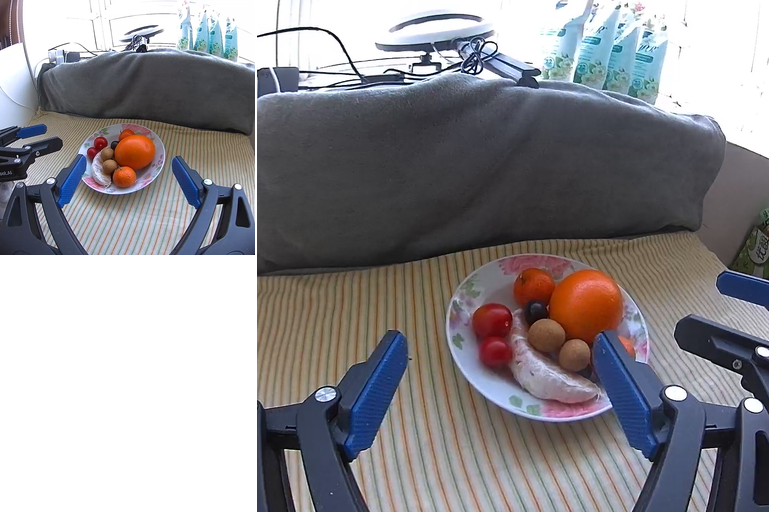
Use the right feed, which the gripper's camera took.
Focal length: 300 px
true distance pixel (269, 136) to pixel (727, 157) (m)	0.676
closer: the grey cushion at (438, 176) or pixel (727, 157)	grey cushion at (438, 176)
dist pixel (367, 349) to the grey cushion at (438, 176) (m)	0.171
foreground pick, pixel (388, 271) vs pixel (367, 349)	pixel (367, 349)
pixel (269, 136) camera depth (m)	0.175
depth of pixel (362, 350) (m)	0.226
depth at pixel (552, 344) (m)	0.214
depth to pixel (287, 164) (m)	0.196
